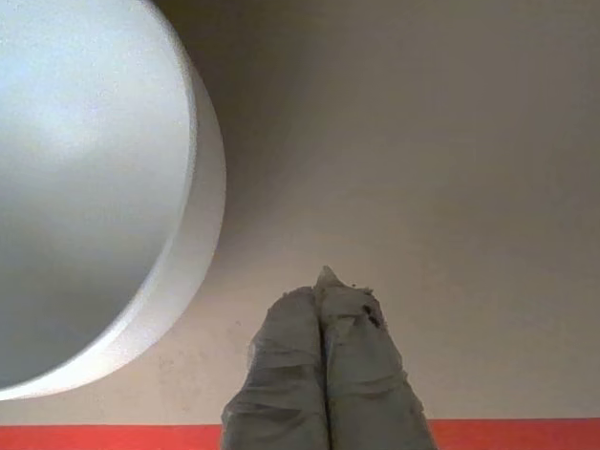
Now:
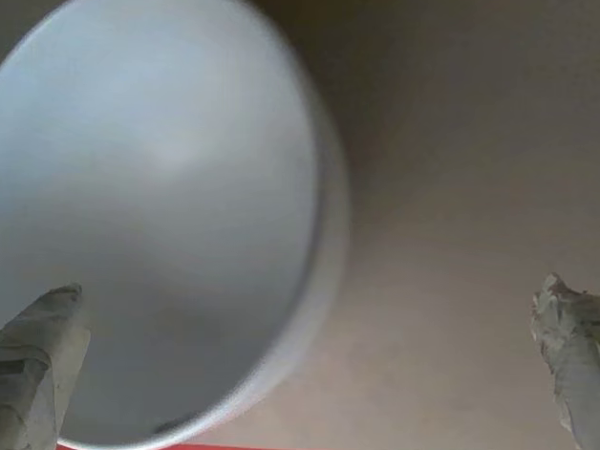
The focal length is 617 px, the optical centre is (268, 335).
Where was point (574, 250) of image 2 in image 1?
[421, 235]
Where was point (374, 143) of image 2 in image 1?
[250, 141]
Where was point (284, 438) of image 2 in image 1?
[161, 414]
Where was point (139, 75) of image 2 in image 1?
[31, 66]
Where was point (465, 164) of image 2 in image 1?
[330, 160]
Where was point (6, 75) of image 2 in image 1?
out of view
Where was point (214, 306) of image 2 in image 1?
[96, 284]
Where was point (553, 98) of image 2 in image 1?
[403, 106]
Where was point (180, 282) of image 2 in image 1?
[64, 262]
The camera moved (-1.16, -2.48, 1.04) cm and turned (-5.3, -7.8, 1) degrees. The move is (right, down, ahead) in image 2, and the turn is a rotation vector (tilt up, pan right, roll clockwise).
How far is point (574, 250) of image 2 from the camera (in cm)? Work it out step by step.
Match in image 1: (421, 235)
Lens distortion: small
Corrected for the turn = (421, 235) rotated by (5.3, 7.8, -1) degrees = (516, 166)
Disparity in y = 166 - 250 = -84 px
Pixels from centre = 166 - 335 = -169 px
Depth = (focal length * move down - pixels from centre * move ahead) / disparity = (617 * (-2.48) - (-169) * 1.04) / (-84) = (-1530.16 - (-175.76)) / (-84) = -1354.4 / (-84) = 16.1 cm
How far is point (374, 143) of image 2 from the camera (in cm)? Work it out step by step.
Match in image 1: (250, 141)
Lens distortion: small
Corrected for the turn = (250, 141) rotated by (5.3, 7.8, -1) degrees = (331, 75)
Disparity in y = 75 - 143 = -68 px
Pixels from centre = 75 - 335 = -260 px
Depth = (focal length * move down - pixels from centre * move ahead) / disparity = (617 * (-2.48) - (-260) * 1.04) / (-68) = (-1530.16 - (-270.4)) / (-68) = -1259.76 / (-68) = 18.5 cm
